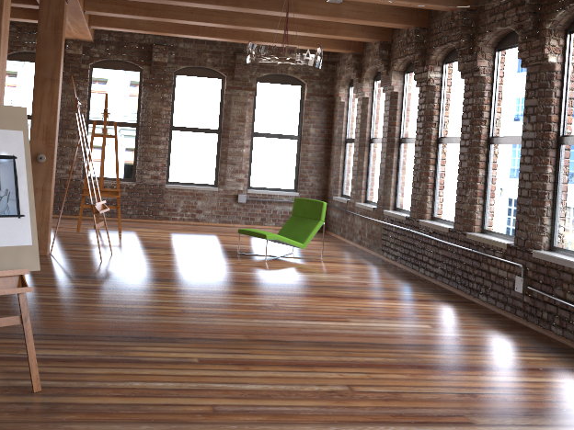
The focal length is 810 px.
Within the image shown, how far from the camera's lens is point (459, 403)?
4.91 meters

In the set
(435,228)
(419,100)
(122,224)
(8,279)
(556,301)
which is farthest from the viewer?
(122,224)

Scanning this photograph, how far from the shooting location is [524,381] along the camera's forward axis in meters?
5.52

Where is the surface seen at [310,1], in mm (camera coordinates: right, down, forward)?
(290, -2635, 9893)

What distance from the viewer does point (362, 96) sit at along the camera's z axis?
13.1m

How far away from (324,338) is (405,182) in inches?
213

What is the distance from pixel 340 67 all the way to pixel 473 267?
6.67 metres

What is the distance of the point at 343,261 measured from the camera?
36.3 ft

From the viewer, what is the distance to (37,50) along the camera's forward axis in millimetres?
9339

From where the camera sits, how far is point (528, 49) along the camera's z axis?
24.9 ft

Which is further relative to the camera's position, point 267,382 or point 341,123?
point 341,123

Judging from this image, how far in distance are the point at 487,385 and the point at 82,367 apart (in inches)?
101

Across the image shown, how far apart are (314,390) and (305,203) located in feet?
20.9

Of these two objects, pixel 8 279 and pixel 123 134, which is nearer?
pixel 8 279

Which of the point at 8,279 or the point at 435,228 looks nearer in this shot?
the point at 8,279

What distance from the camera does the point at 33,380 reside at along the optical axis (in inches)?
178

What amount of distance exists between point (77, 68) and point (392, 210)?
619 centimetres

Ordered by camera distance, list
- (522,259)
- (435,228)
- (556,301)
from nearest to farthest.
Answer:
(556,301)
(522,259)
(435,228)

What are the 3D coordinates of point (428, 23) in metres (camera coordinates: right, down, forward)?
(1.79, -2.43, 10.20)

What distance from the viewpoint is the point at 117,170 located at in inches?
492

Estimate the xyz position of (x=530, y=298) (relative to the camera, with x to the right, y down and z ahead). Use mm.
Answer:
(2201, 749, 7446)

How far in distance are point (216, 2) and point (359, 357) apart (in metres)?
5.42

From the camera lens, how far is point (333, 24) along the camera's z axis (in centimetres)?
1145
